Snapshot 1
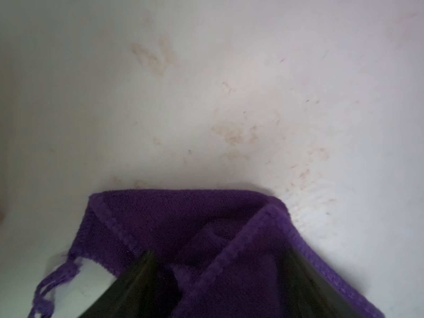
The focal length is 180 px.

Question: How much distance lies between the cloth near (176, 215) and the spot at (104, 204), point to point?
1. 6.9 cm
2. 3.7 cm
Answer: 2.

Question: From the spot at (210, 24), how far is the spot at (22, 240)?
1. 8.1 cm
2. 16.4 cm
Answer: 2.

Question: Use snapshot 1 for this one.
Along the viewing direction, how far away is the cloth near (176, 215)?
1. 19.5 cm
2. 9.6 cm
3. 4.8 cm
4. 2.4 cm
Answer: 2.

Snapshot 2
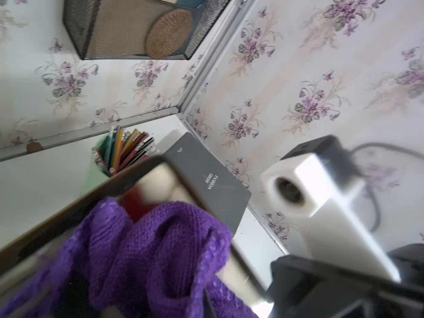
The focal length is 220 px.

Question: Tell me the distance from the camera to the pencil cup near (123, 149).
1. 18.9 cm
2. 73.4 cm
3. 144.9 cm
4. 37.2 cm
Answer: 4.

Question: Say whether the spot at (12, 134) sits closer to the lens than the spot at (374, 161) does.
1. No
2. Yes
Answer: 2.

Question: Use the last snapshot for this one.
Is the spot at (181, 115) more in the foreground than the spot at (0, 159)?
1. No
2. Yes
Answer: 1.

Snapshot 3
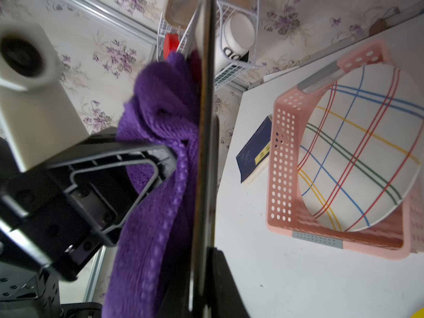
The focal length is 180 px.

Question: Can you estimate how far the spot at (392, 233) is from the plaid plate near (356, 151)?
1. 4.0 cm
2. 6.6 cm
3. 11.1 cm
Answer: 3.

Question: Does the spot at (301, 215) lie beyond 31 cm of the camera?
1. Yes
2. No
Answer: 1.

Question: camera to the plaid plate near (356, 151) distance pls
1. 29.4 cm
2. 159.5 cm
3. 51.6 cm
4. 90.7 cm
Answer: 1.

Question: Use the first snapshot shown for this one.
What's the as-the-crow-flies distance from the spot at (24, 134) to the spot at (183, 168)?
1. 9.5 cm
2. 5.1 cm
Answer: 1.

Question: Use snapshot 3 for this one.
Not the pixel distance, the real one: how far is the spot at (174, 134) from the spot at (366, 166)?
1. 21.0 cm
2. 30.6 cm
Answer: 2.

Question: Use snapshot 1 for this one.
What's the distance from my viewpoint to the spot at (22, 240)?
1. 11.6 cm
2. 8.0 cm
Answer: 1.

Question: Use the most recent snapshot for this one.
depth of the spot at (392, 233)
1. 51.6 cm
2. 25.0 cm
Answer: 2.

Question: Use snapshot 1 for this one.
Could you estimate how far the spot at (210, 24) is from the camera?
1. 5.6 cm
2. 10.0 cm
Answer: 2.

